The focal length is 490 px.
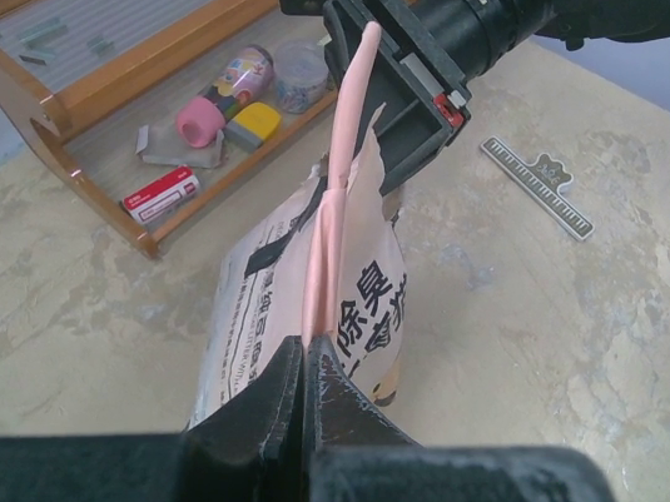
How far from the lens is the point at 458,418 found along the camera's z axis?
40.3cm

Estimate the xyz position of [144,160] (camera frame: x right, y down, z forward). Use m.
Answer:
(-0.193, -0.091, 0.493)

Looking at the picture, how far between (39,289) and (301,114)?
319 millimetres

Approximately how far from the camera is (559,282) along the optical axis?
0.47 metres

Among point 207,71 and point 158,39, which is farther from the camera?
point 207,71

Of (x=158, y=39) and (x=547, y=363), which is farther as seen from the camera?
(x=547, y=363)

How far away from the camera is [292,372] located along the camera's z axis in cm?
10.9

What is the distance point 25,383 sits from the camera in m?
0.40

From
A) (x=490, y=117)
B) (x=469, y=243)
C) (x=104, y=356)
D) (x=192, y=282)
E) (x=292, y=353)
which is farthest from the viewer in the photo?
(x=490, y=117)

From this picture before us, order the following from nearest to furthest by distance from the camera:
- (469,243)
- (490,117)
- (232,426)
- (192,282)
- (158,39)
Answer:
1. (232,426)
2. (158,39)
3. (192,282)
4. (469,243)
5. (490,117)

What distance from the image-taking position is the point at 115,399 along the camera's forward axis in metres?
0.39

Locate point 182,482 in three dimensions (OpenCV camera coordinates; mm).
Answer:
(-10, 15, 32)

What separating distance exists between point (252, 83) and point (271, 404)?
19.08 inches

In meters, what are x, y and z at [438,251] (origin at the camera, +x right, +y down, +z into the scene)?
(0.102, 0.000, 0.481)

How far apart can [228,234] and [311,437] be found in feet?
1.36

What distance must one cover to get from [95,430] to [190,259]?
6.50 inches

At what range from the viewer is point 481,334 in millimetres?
441

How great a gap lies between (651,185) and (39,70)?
0.60 metres

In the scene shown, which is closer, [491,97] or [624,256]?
[624,256]

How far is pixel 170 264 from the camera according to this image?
45.7 cm

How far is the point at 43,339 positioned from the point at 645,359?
53.6cm

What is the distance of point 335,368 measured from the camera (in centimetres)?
11.3

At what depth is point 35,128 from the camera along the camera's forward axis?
1.312 feet
